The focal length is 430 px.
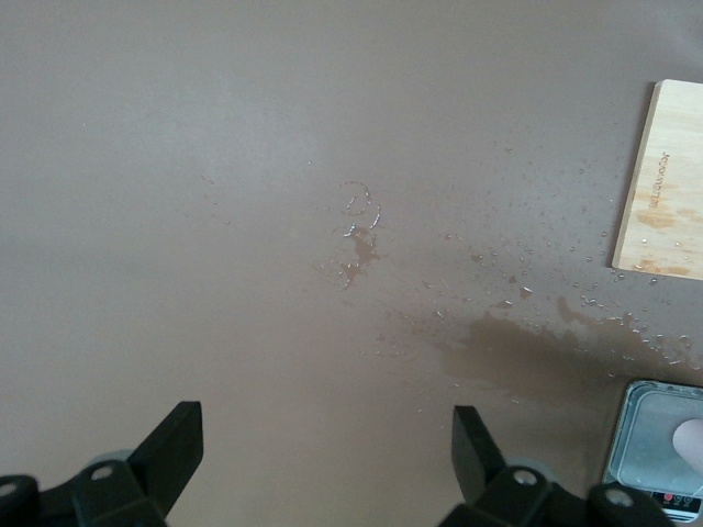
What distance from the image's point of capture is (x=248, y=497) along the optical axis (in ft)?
2.102

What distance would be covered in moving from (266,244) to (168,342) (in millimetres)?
201

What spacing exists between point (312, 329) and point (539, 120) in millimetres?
408

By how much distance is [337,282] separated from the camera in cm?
58.4

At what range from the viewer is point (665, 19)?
1.707ft

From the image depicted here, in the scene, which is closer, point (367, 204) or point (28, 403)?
point (367, 204)

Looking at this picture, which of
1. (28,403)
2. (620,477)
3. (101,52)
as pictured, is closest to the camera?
(101,52)

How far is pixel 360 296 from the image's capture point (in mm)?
586

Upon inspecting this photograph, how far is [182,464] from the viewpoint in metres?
0.135

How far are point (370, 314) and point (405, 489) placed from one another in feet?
0.902

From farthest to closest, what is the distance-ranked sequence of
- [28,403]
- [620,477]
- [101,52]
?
[28,403], [620,477], [101,52]

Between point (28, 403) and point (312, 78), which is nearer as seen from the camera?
point (312, 78)

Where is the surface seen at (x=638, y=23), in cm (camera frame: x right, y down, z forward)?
(35.0, -30.2, 52.2)

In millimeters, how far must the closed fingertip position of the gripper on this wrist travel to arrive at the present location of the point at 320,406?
472

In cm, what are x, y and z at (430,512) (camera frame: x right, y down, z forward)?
(11.3, 36.8, 63.8)

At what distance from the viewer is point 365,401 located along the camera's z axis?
0.611 metres

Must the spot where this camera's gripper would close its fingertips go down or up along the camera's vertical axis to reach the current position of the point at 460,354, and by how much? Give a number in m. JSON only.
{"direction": "down", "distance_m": 0.058}

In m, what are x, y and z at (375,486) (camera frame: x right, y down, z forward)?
(0.030, 0.327, 0.633)

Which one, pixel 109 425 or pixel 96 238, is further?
pixel 109 425

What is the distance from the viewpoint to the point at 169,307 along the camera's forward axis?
1.949ft

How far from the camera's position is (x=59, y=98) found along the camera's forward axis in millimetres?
549

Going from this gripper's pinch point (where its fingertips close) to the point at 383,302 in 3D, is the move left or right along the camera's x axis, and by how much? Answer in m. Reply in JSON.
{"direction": "right", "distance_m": 0.050}

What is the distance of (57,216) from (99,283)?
105 mm

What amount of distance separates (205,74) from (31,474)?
64.3cm

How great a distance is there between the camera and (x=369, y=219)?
568 mm

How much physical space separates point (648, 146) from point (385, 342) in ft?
1.387

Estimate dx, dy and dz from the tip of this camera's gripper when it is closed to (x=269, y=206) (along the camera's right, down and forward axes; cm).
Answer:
(-10.3, -14.4, 40.4)
